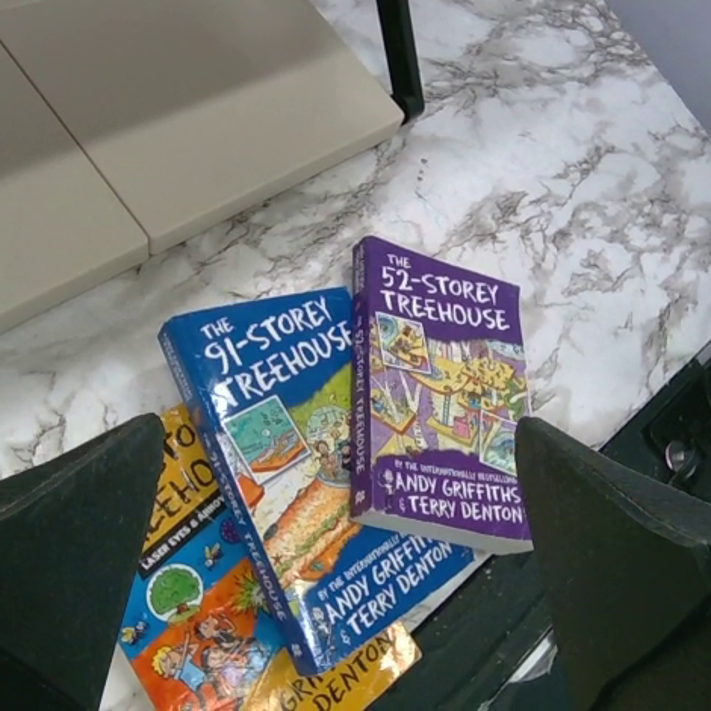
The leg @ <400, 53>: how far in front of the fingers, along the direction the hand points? 405 mm
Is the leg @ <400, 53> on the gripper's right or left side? Right
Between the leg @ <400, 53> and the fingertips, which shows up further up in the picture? The leg @ <400, 53>
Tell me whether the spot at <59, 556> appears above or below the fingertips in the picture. Below
